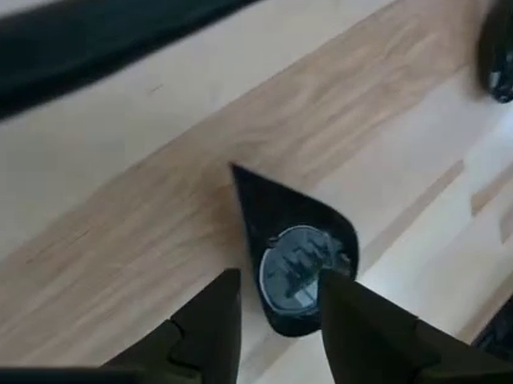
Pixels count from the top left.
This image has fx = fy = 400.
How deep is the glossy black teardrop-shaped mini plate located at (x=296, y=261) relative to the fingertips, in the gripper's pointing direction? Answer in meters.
0.044 metres.
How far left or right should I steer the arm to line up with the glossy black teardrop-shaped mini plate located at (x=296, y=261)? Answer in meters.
0.009 metres right.
